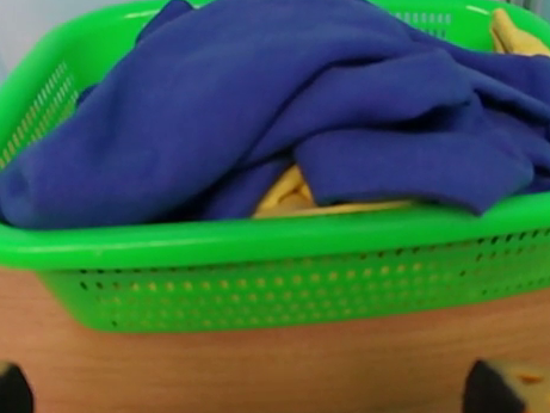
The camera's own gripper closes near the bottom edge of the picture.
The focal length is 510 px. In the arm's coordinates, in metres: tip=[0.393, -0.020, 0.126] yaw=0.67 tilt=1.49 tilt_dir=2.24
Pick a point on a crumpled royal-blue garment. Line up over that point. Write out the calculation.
Crumpled royal-blue garment: pixel (320, 98)
Where the gripper would land: below the image
Offset right in the image ≈ 0.022 m
Offset up in the image ≈ 0.103 m
Image right, in the arm's axes = (cos(yaw), sin(yaw)) = (cos(0.67), sin(0.67)) = (0.784, 0.621)
Image up, in the arm's axes = (-sin(yaw), cos(yaw)) = (-0.621, 0.784)
Move = offset right * image right + offset up * image up = 0.022 * (0.784, 0.621) + 0.103 * (-0.621, 0.784) = (-0.047, 0.094) m
Target = tip + move = (0.393, -0.020) + (-0.047, 0.094) = (0.346, 0.074) m
Length of the move = sqrt((-0.047)^2 + 0.094^2) = 0.105 m
Lined up already (within 0.02 m)? 0.105 >= 0.02, so no
